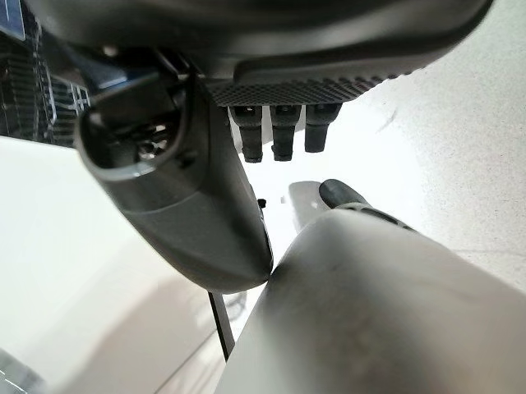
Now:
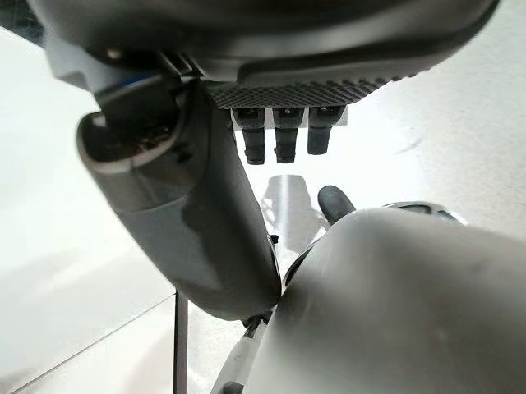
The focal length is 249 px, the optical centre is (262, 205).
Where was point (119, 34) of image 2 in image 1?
on the gripper
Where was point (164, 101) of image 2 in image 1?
on the gripper
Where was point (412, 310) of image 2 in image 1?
[308, 238]
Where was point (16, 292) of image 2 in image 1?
[64, 363]
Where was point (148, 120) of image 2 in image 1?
on the gripper
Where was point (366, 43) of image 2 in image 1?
on the gripper
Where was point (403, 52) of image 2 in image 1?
on the gripper
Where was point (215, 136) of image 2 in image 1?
on the gripper
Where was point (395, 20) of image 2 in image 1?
on the gripper
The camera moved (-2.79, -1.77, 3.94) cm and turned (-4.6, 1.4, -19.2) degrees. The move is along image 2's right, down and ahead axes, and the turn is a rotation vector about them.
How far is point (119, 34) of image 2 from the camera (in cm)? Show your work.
In image 1: it moves with the camera, so can't triangulate
Depth by eye ≈ 4.3 cm
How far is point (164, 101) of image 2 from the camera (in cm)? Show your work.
In image 1: it moves with the camera, so can't triangulate
Depth by eye ≈ 5.1 cm
